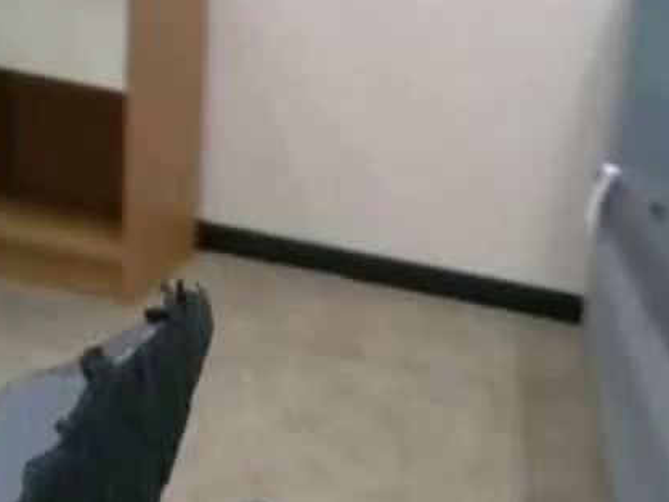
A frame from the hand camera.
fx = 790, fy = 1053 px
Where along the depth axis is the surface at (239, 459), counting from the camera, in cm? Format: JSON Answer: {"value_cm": 102.4}
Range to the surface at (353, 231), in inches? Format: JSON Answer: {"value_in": 65.3}
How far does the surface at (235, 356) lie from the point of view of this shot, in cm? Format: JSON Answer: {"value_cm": 128.6}
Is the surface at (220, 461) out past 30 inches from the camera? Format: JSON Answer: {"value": true}
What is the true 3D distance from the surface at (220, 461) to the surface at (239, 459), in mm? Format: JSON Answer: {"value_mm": 24}
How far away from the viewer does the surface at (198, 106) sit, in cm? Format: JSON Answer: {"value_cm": 164.3}
